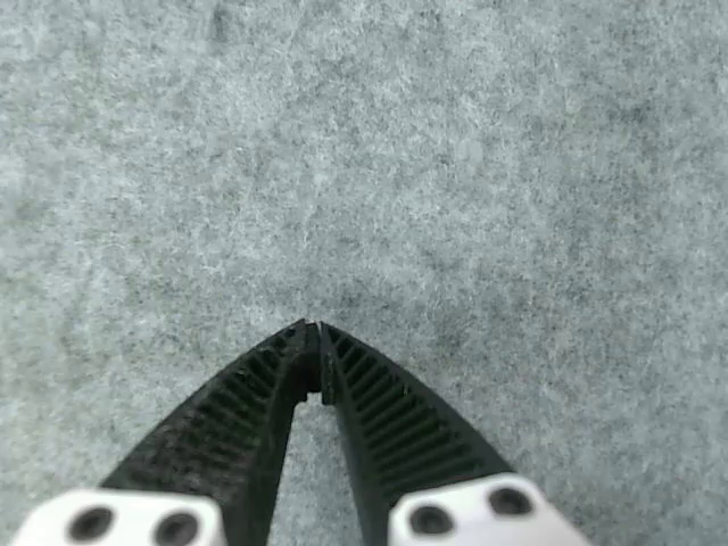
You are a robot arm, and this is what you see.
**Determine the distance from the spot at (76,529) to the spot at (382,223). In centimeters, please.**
about 11.8 cm

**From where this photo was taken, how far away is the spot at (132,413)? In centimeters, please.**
about 16.9 cm

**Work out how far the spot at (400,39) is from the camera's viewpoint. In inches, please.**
about 6.7 in

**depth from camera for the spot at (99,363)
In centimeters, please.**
about 17.0 cm

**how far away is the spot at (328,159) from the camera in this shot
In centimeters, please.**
about 17.0 cm

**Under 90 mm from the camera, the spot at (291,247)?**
no

